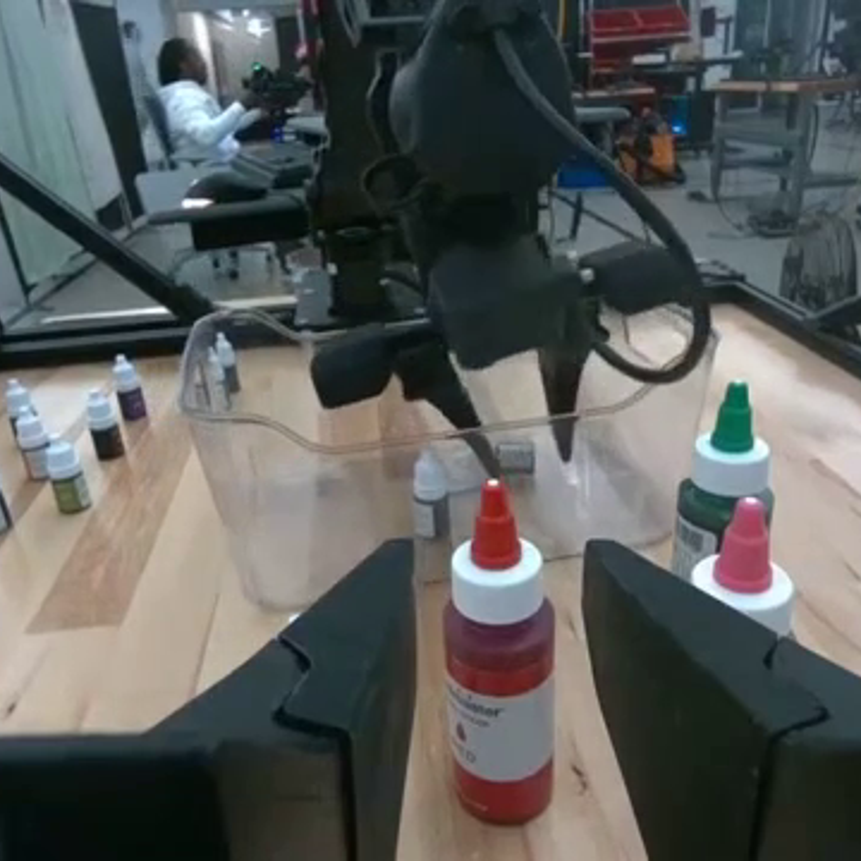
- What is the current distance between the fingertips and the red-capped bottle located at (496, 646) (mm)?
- The red-capped bottle located at (496, 646) is 124 millimeters away.
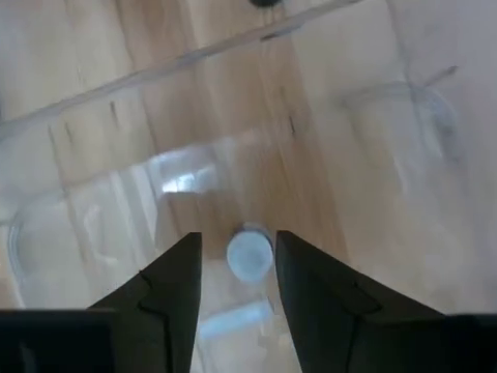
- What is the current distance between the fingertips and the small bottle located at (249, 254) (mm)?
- The small bottle located at (249, 254) is 39 millimeters away.
